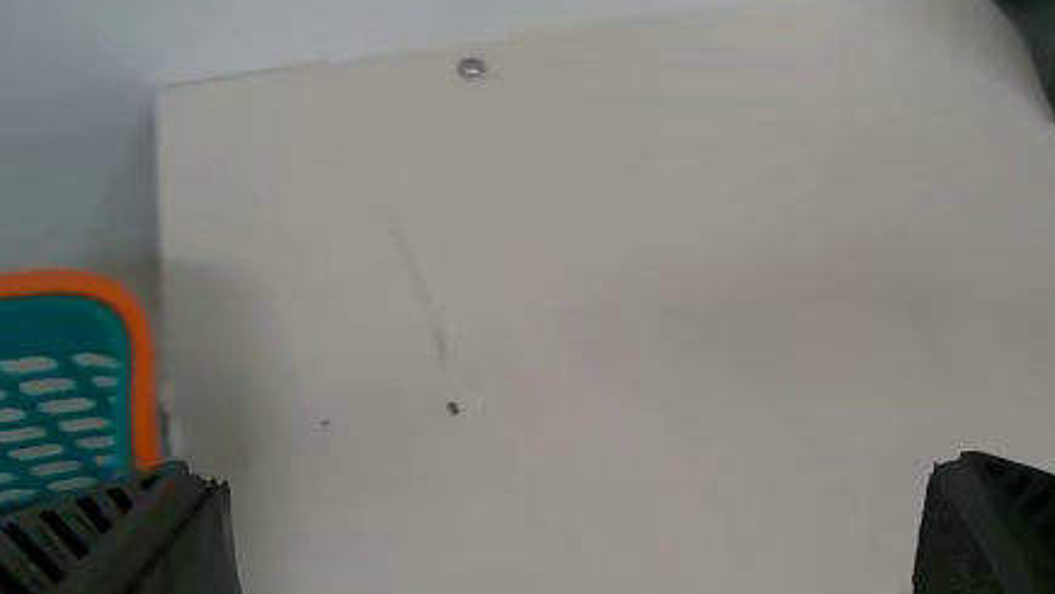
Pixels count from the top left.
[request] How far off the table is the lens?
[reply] 16 inches.
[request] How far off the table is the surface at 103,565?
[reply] 12 inches.
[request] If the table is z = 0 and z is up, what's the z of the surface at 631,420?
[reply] 0 inches.
